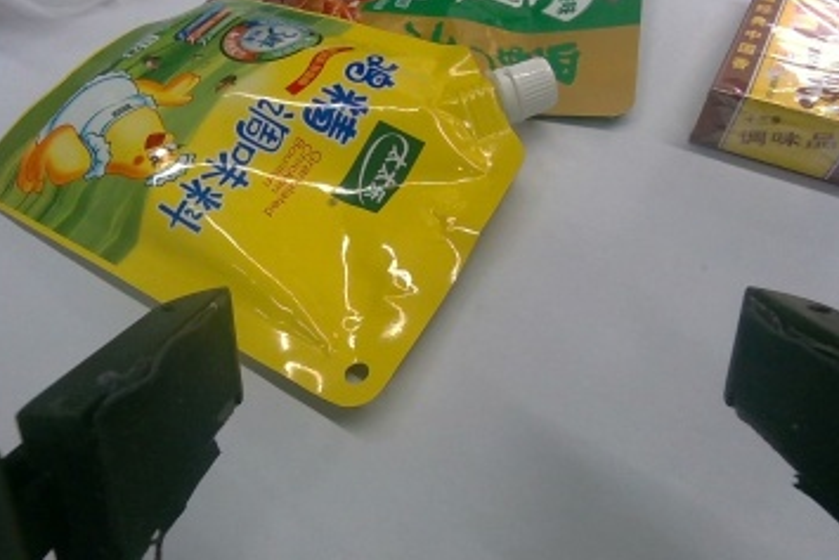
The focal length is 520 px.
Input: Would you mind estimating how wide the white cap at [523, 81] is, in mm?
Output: Best guess: 23 mm.
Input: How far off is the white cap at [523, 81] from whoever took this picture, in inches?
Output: 7.6 in, roughly.
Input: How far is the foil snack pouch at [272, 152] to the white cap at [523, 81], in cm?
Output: It comes to 9.6 cm.
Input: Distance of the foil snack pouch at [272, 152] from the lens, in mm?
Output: Around 182 mm.
